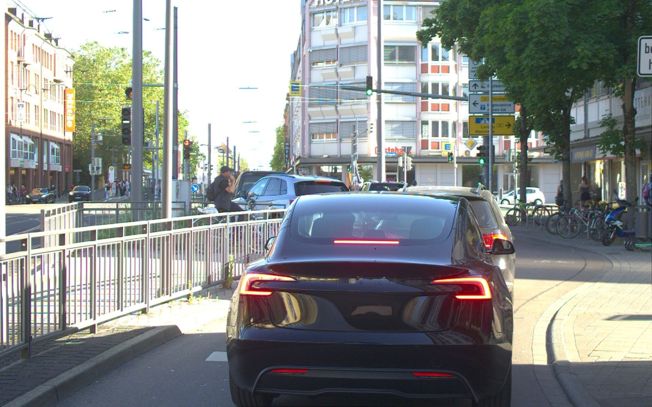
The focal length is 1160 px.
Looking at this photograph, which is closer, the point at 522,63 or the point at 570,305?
the point at 570,305

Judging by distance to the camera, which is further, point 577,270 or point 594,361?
point 577,270

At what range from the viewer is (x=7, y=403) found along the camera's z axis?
7.31m

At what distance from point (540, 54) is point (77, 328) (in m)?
20.0

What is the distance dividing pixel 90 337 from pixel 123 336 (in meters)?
0.29

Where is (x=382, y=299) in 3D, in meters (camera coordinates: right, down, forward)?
(0.34, 0.59, 6.85)

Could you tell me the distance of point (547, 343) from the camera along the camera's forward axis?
11186mm

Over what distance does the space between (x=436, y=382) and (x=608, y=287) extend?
10.7 m

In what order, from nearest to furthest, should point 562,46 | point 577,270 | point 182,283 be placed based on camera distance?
point 182,283
point 577,270
point 562,46

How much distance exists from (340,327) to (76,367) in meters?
2.72

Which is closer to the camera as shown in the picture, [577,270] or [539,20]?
[577,270]

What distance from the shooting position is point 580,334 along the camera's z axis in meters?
11.6

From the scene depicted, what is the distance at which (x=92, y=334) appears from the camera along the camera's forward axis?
10.5m

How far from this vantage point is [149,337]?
33.9ft

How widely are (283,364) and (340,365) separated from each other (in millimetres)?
346

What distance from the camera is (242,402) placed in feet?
24.9

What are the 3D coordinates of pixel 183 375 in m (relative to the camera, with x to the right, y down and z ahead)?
(-1.10, 1.38, 9.12)

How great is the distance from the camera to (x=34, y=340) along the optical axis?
8900mm

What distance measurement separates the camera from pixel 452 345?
6.77 metres

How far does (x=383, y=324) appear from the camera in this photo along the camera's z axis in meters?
6.83

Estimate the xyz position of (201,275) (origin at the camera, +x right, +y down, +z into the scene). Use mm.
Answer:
(-1390, 865, 13218)

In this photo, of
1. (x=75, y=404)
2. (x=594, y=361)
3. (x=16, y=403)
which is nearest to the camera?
(x=16, y=403)

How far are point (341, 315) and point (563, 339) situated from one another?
491 cm
